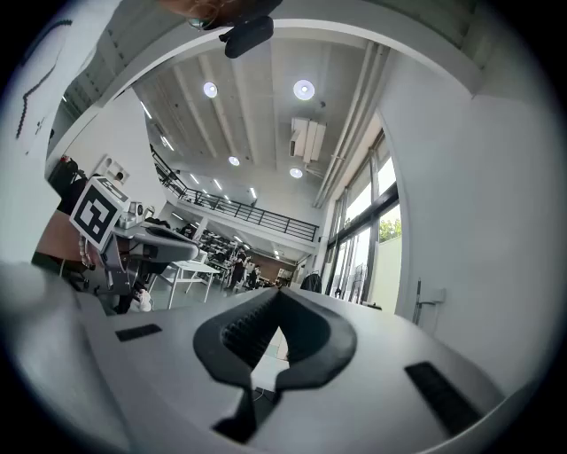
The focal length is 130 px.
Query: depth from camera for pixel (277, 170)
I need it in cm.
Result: 657
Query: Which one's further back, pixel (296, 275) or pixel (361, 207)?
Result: pixel (296, 275)
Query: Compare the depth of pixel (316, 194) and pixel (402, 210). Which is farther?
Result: pixel (316, 194)
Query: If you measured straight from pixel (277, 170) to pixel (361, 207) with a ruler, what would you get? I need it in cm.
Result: 474
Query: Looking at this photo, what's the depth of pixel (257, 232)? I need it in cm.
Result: 633
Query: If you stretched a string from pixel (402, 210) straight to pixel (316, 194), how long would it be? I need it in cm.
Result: 594
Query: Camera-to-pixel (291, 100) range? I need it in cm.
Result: 330
